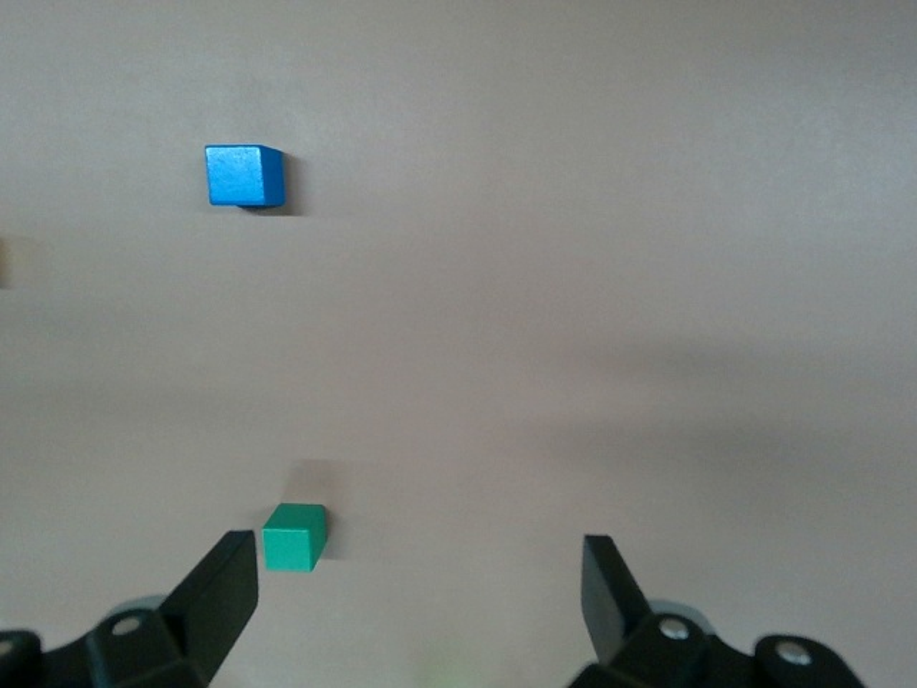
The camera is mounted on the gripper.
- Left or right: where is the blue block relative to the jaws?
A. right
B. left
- B. left
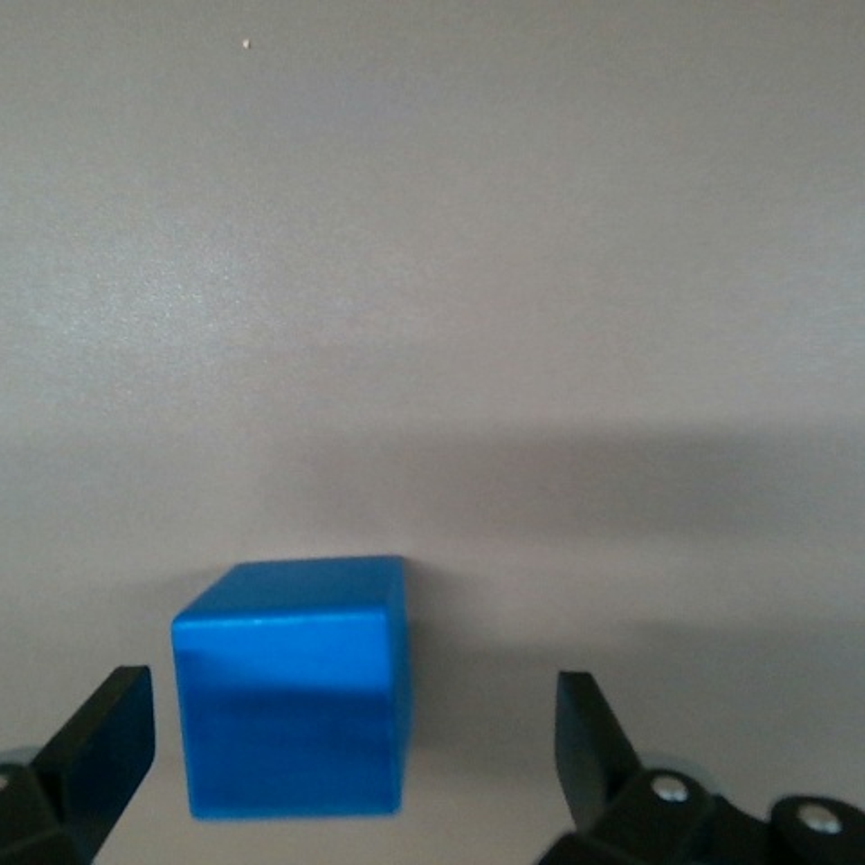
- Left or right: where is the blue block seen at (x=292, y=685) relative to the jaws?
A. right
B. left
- B. left
